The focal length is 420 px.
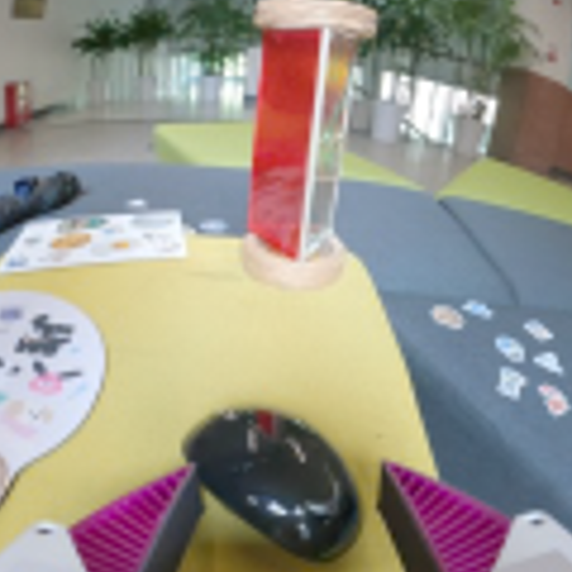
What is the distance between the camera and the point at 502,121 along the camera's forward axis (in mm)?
4138

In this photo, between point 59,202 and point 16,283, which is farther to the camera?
point 59,202

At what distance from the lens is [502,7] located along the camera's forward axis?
2.987 metres

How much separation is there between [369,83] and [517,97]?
1.772 metres

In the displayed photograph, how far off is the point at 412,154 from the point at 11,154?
3447 mm

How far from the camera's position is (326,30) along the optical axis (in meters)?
0.270

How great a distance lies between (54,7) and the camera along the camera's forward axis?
4.153 m

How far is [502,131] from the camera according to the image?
13.720 ft

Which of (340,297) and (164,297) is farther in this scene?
(340,297)

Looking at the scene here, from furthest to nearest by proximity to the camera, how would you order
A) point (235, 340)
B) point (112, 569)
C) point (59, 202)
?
1. point (59, 202)
2. point (235, 340)
3. point (112, 569)

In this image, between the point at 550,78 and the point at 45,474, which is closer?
the point at 45,474

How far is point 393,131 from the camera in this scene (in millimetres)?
3859

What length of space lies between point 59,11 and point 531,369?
6661 mm

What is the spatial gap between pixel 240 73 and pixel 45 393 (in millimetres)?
6126

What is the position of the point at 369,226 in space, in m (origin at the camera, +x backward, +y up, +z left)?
(-0.680, 0.100, -0.138)

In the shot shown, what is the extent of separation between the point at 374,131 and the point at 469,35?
147.3cm

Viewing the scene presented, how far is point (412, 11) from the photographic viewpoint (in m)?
3.157

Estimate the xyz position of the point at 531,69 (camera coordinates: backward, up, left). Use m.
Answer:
(-3.472, 2.391, -2.661)

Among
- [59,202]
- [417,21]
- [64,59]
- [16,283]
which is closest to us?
[16,283]

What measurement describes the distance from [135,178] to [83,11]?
6419 mm

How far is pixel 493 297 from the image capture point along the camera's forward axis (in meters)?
0.523

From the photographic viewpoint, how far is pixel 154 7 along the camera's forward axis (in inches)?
212.68

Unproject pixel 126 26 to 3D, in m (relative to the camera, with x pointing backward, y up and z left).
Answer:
(-4.991, 3.913, 2.356)
